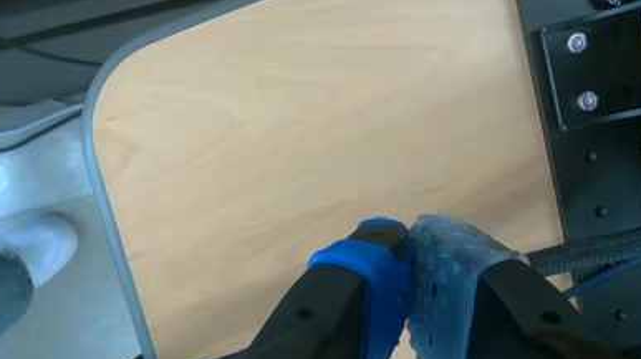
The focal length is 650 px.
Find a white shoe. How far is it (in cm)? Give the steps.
Position in the image: (43, 242)
Edges: (22, 225), (63, 266)
Size in pixels = √((63 − 22)² + (266 − 225)²) = 58 px
Physical size ≈ 9.4 cm
Distance from the camera = focal length × physical size / size in pixels = 650 × 9.4 / 58 = 105.3 cm
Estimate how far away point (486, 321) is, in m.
0.101
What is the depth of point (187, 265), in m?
0.356
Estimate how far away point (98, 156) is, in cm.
34.5
